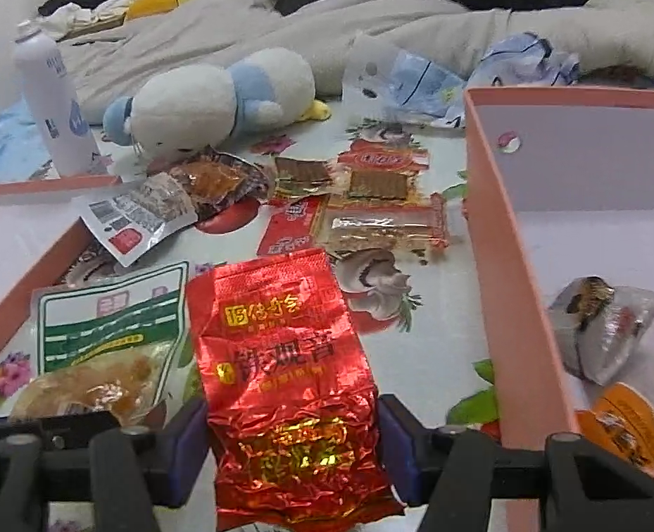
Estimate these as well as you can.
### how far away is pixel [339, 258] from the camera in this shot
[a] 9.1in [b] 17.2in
b

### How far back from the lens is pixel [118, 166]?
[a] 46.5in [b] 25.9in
b

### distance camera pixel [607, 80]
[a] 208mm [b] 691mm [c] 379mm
b

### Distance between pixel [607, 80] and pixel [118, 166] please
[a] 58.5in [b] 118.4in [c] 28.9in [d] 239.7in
c

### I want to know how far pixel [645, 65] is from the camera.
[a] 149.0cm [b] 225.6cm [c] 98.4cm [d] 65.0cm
d

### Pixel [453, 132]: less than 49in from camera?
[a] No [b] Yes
b

